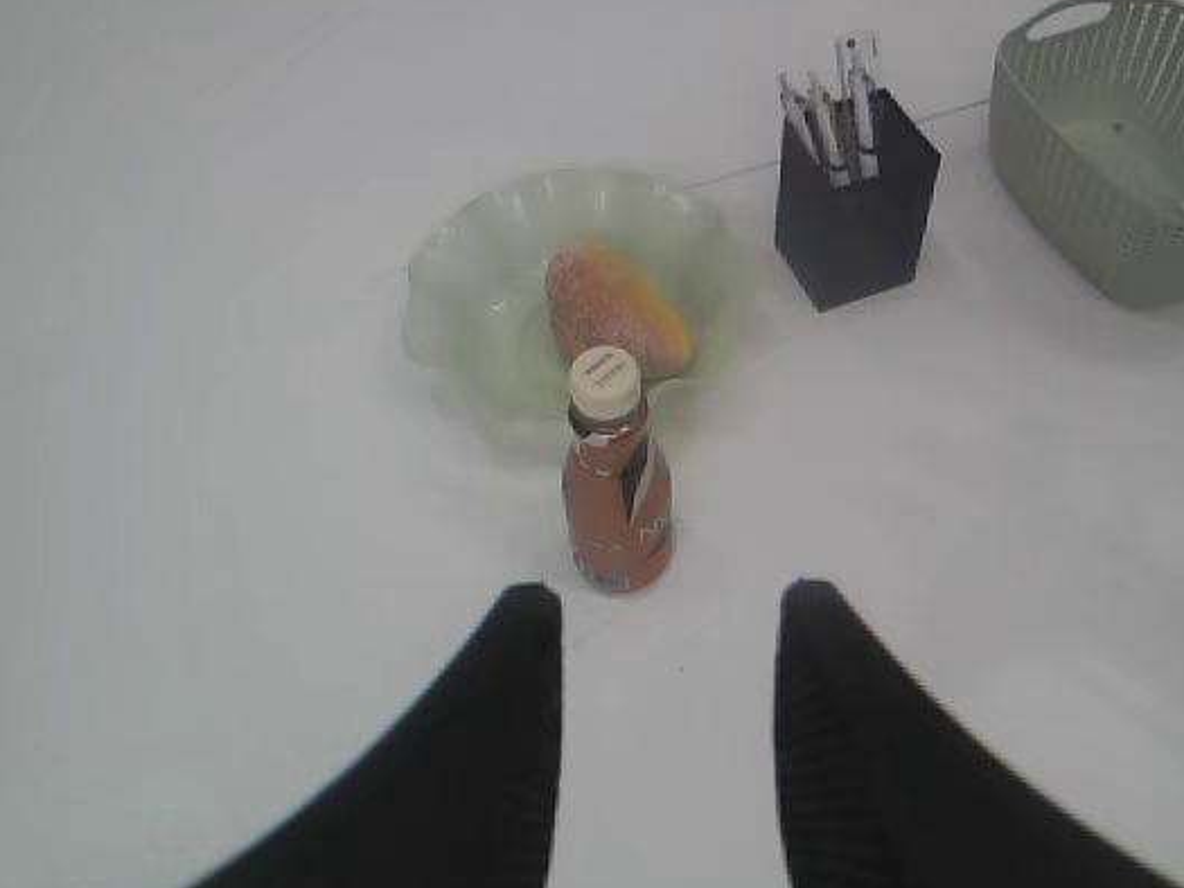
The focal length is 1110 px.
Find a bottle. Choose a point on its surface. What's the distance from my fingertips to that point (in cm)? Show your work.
Where the fingertips would meet: at (671, 662), depth ≈ 12.0 cm
Bottle: at (614, 474), depth ≈ 53.9 cm
Forward = object depth - fingertip depth = 53.9 - 12.0 = 41.9 cm
Right of the fingertips ≈ -2.0 cm
Down from the fingertips ≈ 1.9 cm
Distance = √(forward² + right² + down²) = √(41.9² + (-2.0)² + 1.9²) = 42.0 cm
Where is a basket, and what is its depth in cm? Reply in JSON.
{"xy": [1155, 149], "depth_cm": 82.9}
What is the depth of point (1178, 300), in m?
0.727
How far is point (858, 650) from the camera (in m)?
0.100
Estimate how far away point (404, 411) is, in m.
0.714
